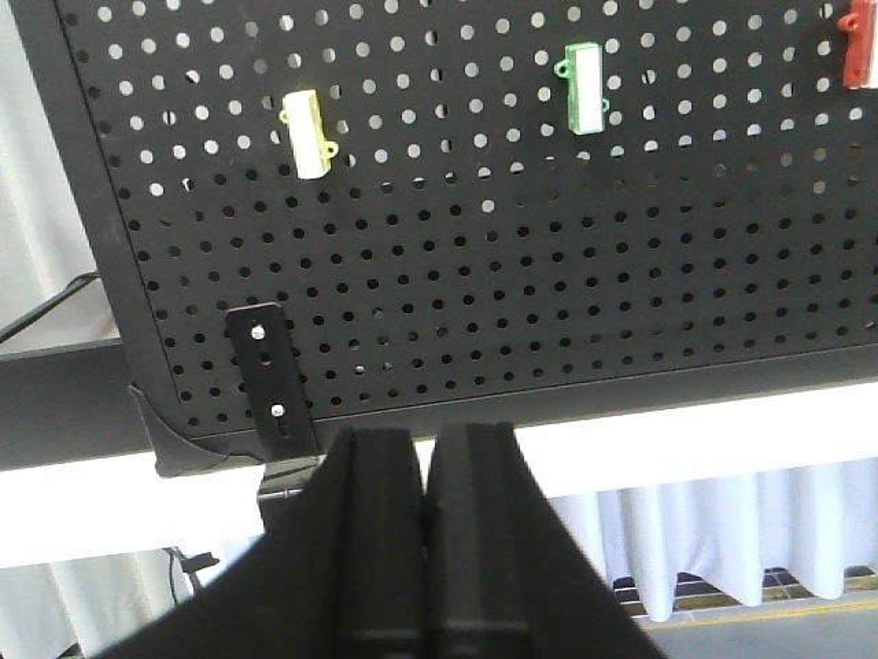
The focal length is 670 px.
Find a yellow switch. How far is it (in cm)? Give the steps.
Pixel: (309, 133)
Edge pixels: (296, 92), (322, 176)
Apparent span = sqrt((322 - 296)^2 + (176 - 92)^2) = 88 px
Real span ≈ 3.9 cm
Distance = focal length * real span / apparent span = 670 * 3.9 / 88 = 29.7 cm
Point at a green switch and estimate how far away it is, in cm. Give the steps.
Pixel: (586, 84)
Edge pixels: (576, 45), (587, 133)
Apparent span = sqrt((587 - 576)^2 + (133 - 45)^2) = 89 px
Real span ≈ 3.8 cm
Distance = focal length * real span / apparent span = 670 * 3.8 / 89 = 28.6 cm
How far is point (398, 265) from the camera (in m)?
0.35
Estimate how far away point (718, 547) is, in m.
1.24
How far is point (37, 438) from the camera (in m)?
0.42
